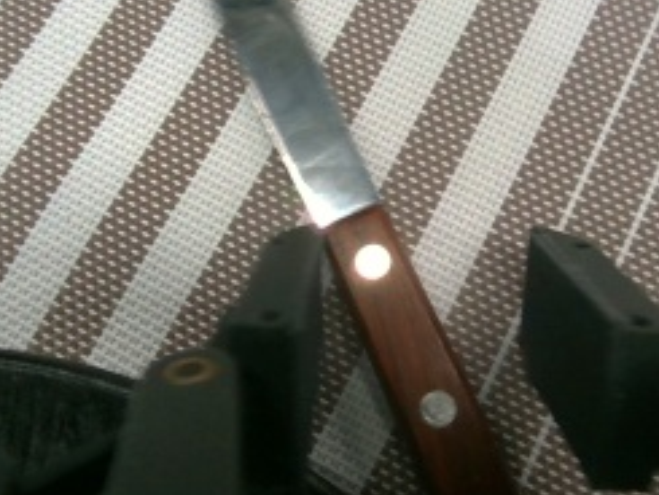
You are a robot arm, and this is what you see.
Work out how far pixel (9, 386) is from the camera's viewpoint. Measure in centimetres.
8.8 centimetres
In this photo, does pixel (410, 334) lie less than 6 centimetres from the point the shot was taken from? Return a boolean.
False
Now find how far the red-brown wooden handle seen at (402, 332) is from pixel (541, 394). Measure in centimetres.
2.3 centimetres
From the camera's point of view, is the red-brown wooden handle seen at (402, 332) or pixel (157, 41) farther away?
Pixel (157, 41)
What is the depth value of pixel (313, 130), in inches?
4.5 inches
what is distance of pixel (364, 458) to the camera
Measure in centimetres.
10.8 centimetres
